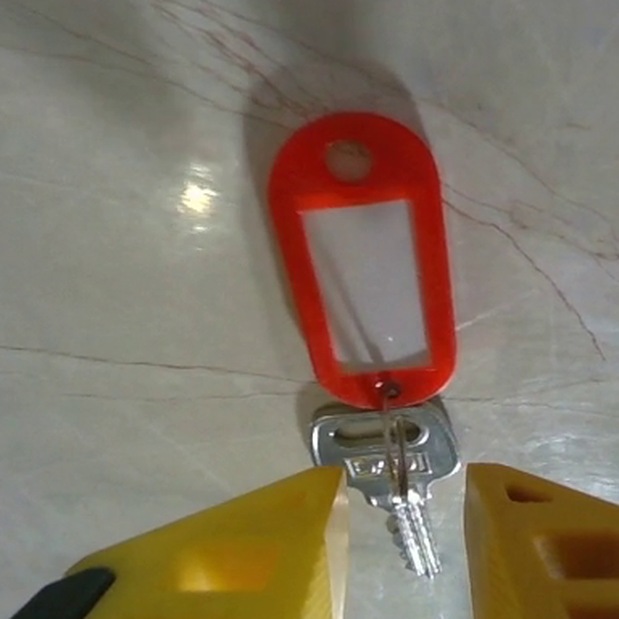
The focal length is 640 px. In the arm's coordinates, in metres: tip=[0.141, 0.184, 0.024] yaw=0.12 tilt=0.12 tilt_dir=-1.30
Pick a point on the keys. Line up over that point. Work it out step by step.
Keys: pixel (384, 456)
Where the gripper would land: (403, 423)
Gap right in the picture ≈ -0.004 m
Gap up in the picture ≈ -0.008 m
Picture right, in the arm's axes = (cos(yaw), sin(yaw)) = (cos(0.12), sin(0.12)) = (0.993, 0.120)
Picture up, in the arm's axes = (-sin(yaw), cos(yaw)) = (-0.120, 0.993)
Move = gap right × picture right + gap up × picture up = -0.004 × (0.993, 0.120) + (-0.008) × (-0.120, 0.993) = (-0.003, -0.008) m
Goal = tip + move = (0.141, 0.184) + (-0.003, -0.008) = (0.138, 0.176) m
Length of the move = √((-0.003)² + (-0.008)²) = 0.009 m
Lined up before the move (within 0.02 m)? 0.009 < 0.02, so yes
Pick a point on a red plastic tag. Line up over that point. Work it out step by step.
Red plastic tag: pixel (363, 260)
Where the gripper would land: (403, 423)
Gap right in the picture ≈ -0.005 m
Gap up in the picture ≈ 0.032 m
Picture right, in the arm's axes = (cos(yaw), sin(yaw)) = (cos(0.12), sin(0.12)) = (0.993, 0.120)
Picture up, in the arm's axes = (-sin(yaw), cos(yaw)) = (-0.120, 0.993)
Move = gap right × picture right + gap up × picture up = -0.005 × (0.993, 0.120) + 0.032 × (-0.120, 0.993) = (-0.009, 0.031) m
Goal = tip + move = (0.141, 0.184) + (-0.009, 0.031) = (0.132, 0.215) m
Length of the move = √((-0.009)² + 0.031²) = 0.032 m
Lined up before the move (within 0.02 m)? 0.032 ≥ 0.02, so no
